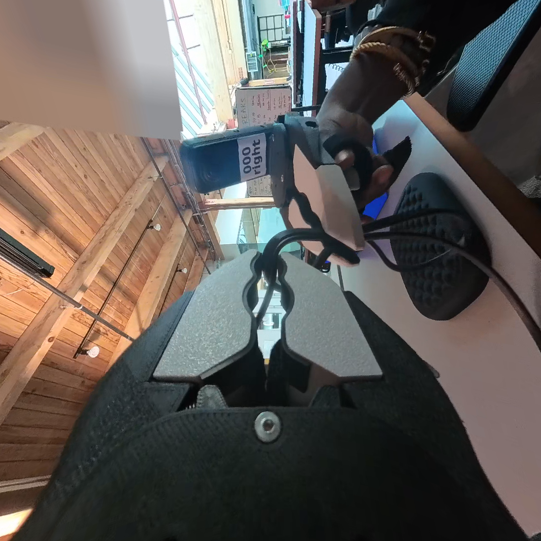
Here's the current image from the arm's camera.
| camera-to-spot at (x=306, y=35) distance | 1.71 m |
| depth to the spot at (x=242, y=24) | 4.70 m |
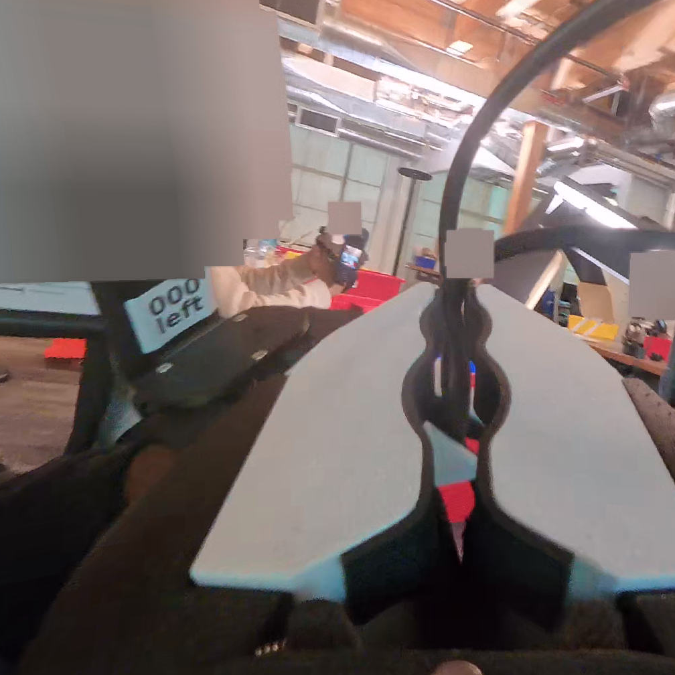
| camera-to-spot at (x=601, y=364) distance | 0.09 m |
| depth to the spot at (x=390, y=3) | 4.88 m |
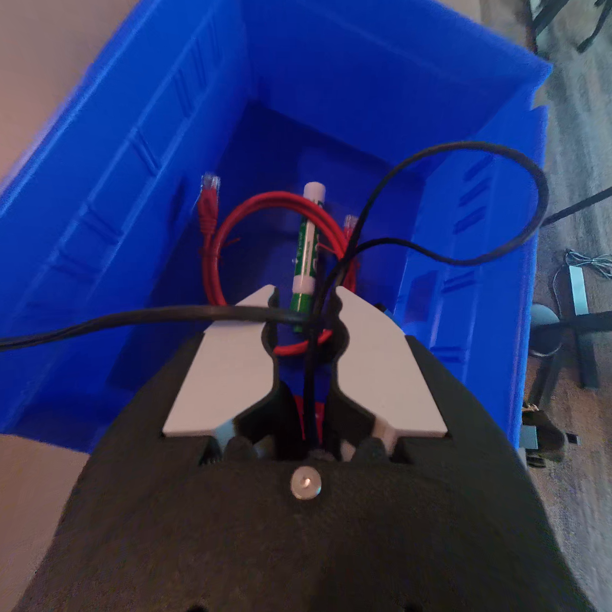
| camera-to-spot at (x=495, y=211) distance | 0.16 m |
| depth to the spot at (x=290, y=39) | 0.19 m |
